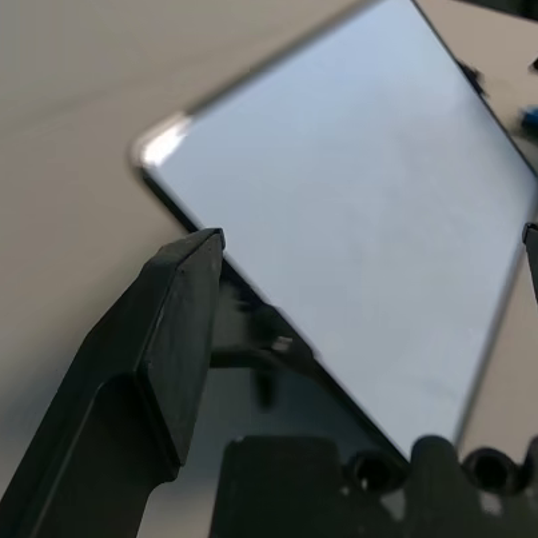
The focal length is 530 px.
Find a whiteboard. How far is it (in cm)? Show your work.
Location: (371, 195)
Edge pixels: (264, 67), (478, 371)
Size in the image = √((478 − 264)² + (371 − 67)²) = 372 px
Physical size ≈ 11.7 cm
Distance = focal length × physical size / size in the image = 530 × 11.7 / 372 = 16.7 cm
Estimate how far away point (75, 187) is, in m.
0.243
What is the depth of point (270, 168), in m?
0.143
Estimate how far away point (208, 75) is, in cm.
34.3
